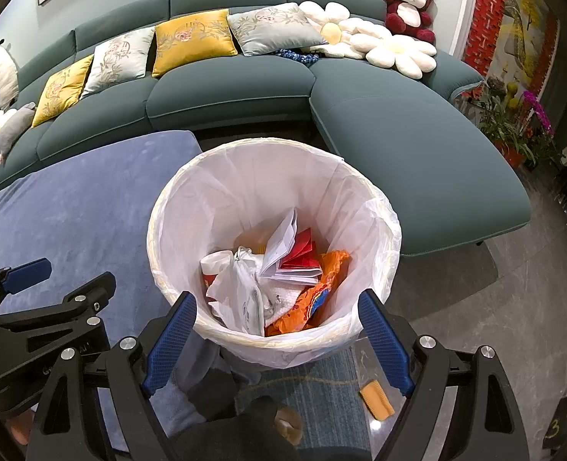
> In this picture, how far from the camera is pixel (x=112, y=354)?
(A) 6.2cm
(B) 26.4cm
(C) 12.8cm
A
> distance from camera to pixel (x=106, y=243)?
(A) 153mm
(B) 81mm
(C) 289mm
C
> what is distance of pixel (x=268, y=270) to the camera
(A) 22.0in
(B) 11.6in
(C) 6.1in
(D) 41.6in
B
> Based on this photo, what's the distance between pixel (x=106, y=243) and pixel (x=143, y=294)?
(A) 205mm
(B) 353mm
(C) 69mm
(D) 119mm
D
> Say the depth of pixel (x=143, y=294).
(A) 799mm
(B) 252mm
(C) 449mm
B
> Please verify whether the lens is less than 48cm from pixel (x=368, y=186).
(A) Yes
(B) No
A
